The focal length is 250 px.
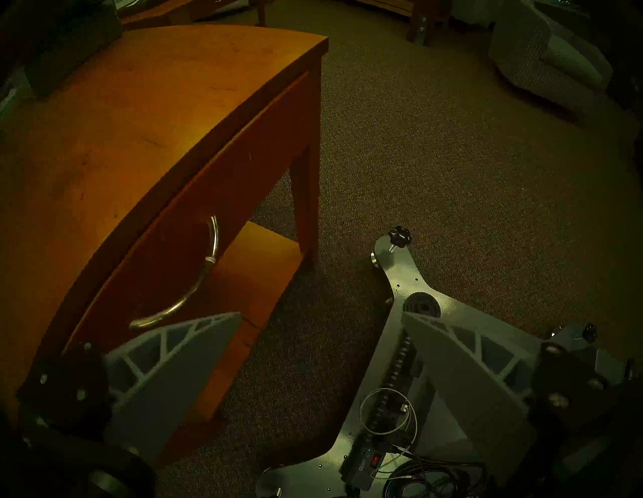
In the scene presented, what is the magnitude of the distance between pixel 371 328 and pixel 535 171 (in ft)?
3.689

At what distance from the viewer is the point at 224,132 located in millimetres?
174

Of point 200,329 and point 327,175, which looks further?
point 327,175

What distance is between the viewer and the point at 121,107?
0.592ft

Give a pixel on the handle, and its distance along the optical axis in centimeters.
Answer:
[205, 270], 18.8 centimeters

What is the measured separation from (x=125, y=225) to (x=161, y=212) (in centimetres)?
2.8

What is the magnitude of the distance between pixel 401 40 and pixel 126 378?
2330 millimetres

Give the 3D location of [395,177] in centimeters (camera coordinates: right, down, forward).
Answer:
(30.0, -28.8, 95.4)

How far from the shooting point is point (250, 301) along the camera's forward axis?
0.606m

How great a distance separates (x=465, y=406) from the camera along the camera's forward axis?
67mm

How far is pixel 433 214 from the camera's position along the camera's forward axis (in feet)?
2.897

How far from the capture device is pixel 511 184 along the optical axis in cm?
96.8

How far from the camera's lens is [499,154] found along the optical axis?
105.1 centimetres

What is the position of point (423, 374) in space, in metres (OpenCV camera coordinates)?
(0.240, 0.291, 0.540)

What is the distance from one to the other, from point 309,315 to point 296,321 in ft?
0.139

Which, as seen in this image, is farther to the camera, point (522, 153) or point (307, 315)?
point (522, 153)

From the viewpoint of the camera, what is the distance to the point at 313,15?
71.34 inches

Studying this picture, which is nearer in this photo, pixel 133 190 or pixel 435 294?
pixel 133 190
